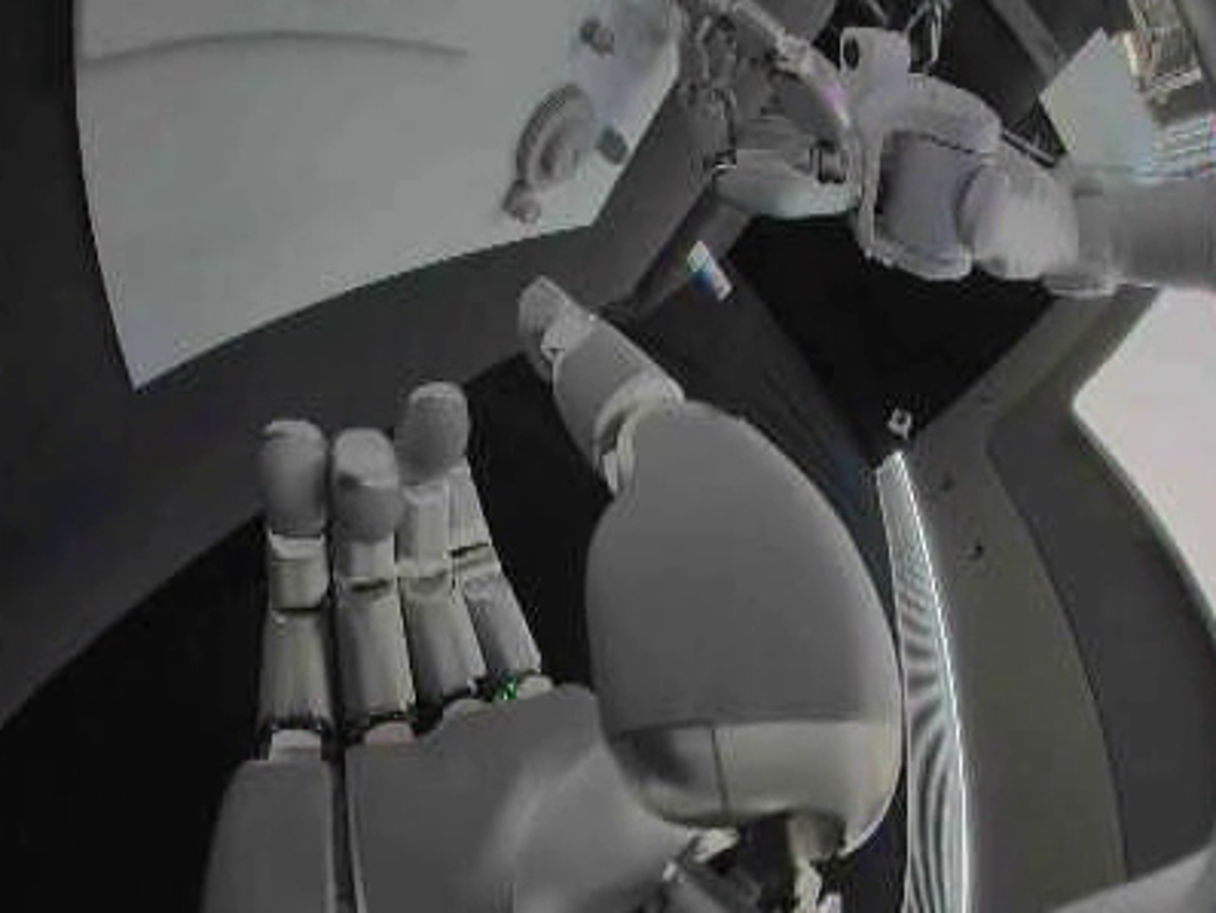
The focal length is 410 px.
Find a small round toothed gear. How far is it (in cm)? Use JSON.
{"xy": [563, 126], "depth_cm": 21.5}
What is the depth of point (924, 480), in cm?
218.3
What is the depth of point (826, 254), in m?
2.307
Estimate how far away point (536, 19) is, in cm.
15.4
